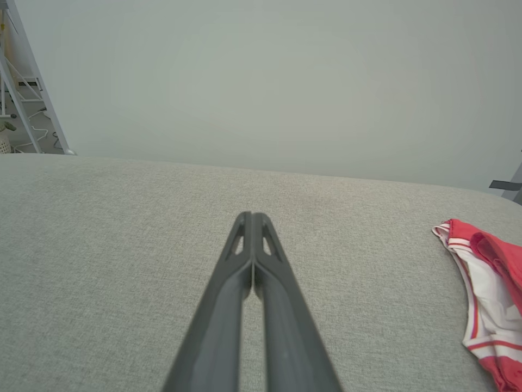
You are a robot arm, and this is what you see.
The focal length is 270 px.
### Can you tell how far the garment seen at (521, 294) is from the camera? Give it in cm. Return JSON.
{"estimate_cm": 22.2}

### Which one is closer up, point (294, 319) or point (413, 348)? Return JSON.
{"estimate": "point (294, 319)"}

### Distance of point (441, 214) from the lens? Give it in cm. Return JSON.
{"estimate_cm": 38.0}

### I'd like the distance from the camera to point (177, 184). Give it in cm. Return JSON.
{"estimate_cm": 41.0}

